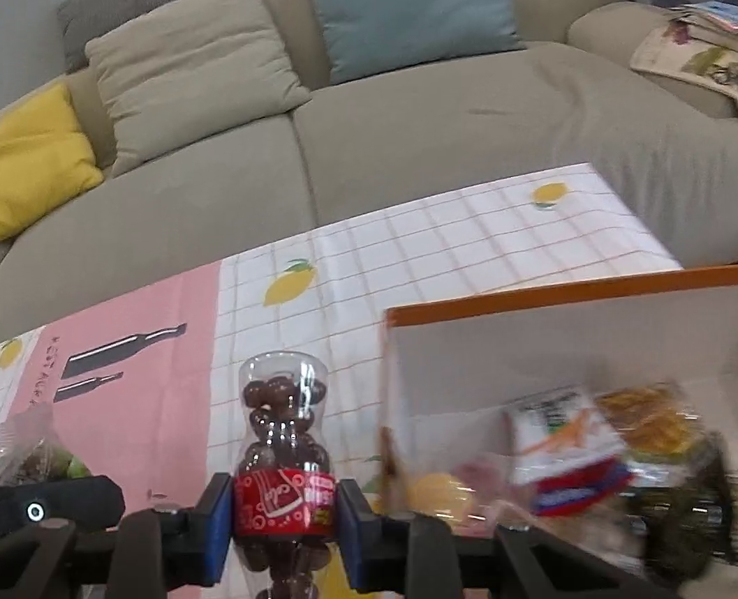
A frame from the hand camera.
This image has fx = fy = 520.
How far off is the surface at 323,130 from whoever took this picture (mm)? 913 millimeters
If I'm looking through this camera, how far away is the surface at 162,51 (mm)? 1024 millimeters
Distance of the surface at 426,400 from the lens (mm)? 390 millimeters
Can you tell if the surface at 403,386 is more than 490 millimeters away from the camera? No
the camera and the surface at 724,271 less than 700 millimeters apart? Yes
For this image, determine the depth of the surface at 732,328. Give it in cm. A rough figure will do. 33 centimeters
